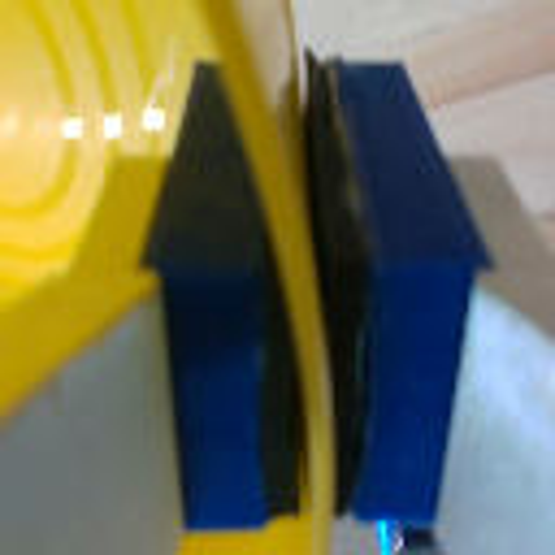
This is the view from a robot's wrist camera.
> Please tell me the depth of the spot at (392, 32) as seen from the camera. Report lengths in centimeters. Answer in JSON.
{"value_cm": 29.3}
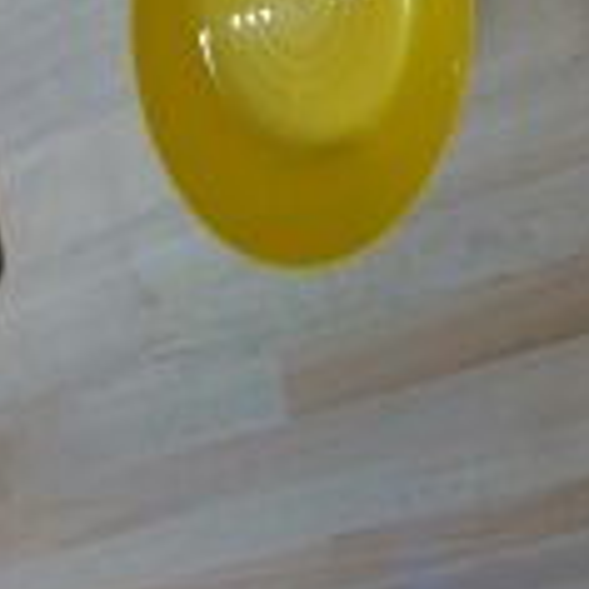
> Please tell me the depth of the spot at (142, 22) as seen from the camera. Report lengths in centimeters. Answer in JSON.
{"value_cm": 21.7}
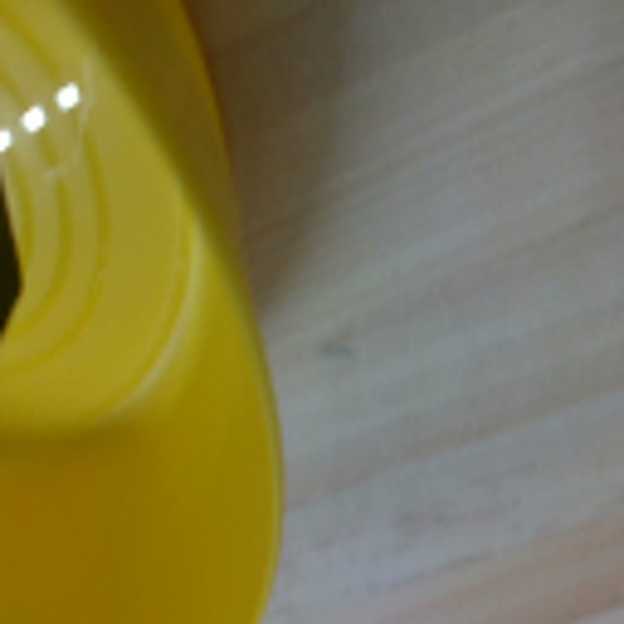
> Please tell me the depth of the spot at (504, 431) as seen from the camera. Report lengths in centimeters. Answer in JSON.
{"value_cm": 13.7}
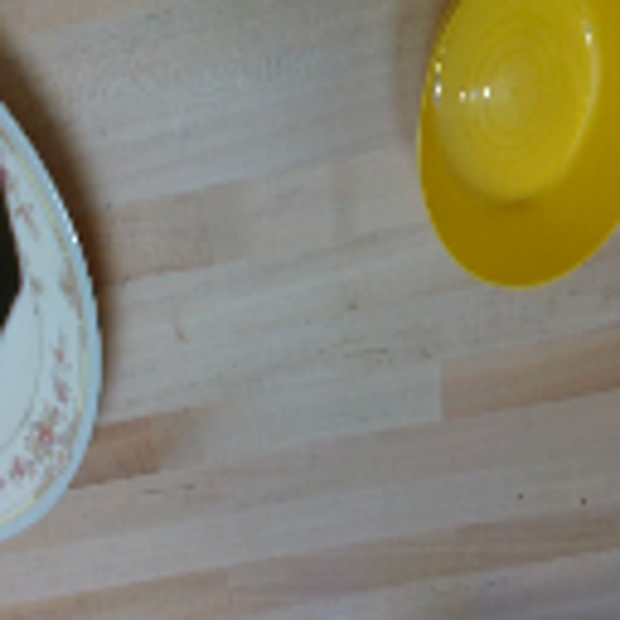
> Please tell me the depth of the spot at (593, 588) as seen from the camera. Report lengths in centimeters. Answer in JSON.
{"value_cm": 46.1}
